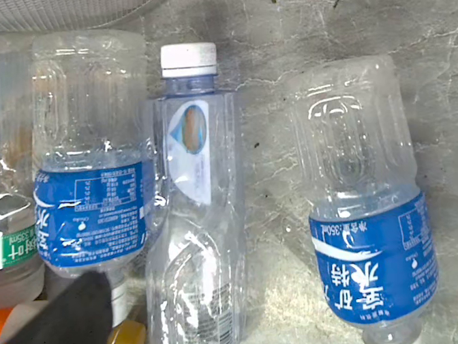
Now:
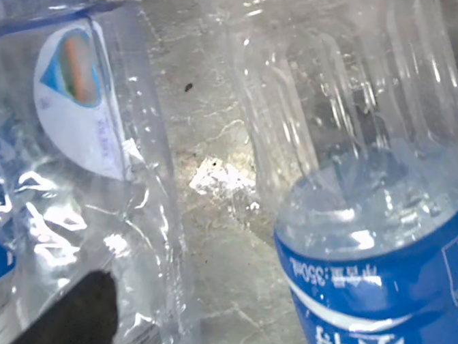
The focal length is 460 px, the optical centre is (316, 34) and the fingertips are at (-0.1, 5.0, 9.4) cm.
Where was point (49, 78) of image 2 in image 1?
[174, 133]
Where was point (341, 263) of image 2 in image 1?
[348, 221]
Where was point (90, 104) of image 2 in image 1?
[193, 152]
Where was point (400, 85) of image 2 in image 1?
[383, 143]
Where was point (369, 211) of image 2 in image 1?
[363, 195]
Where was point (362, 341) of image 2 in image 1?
[356, 266]
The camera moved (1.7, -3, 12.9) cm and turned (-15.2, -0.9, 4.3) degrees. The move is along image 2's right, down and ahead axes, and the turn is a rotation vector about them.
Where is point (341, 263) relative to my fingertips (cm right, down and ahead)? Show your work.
Same point in image 1: (348, 221)
Lens distortion: small
Corrected for the turn = (348, 221) rotated by (15.2, 0.9, -4.3) degrees = (362, 87)
Shift in y = 87 - 263 = -176 px
Pixels from centre = 87 - 34 = 53 px
Depth = (focal length * move down - pixels from centre * move ahead) / shift = (460 * (-3) - 53 * 12.9) / (-176) = (-1380 - 683.7) / (-176) = -2063.7 / (-176) = 11.7 cm
Right of the camera ≈ 0.6 cm
Down from the camera ≈ 5.4 cm
From the fingertips = (right, down, depth) - fingertips = (0.6, 5.4, 11.7) - (-0.1, 5.0, 9.4) = (0.7, 0.4, 2.3) cm
Would the fingertips close on that exact spot? no
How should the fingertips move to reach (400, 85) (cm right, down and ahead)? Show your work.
Same point in image 1: (383, 143)
Lens distortion: small, but non-square pixels can throw off triangulation
Estimated depth ≈ 10.6 cm
Right of the camera = (x - centre x) * depth / focal length = (400 - 316) * 10.6 / 460 = 1.9 cm
Down from the camera = (y - centre y) * depth / focal length = (85 - 34) * 10.6 / 460 = 1.2 cm
From the fingertips = (right, down, depth) - fingertips = (1.9, 1.2, 10.6) - (-0.1, 5.0, 9.4) = (2.0, -3.8, 1.2) cm
Would the fingertips close on that exact spot? no
